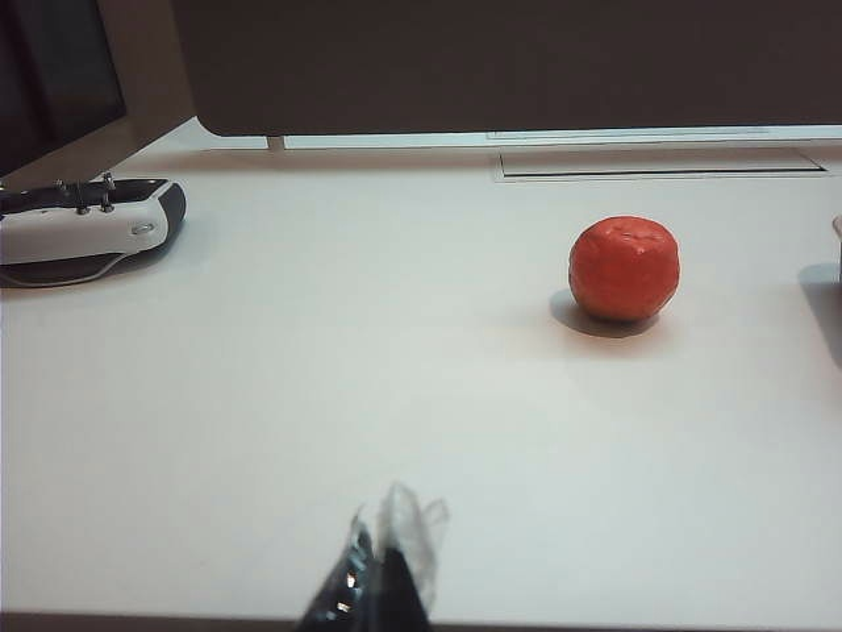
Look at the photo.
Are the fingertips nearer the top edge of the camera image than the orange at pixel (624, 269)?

no

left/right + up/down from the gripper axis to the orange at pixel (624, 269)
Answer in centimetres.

13.1 centimetres to the right, then 8.1 centimetres down

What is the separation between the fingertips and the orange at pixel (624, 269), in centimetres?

33.0 centimetres

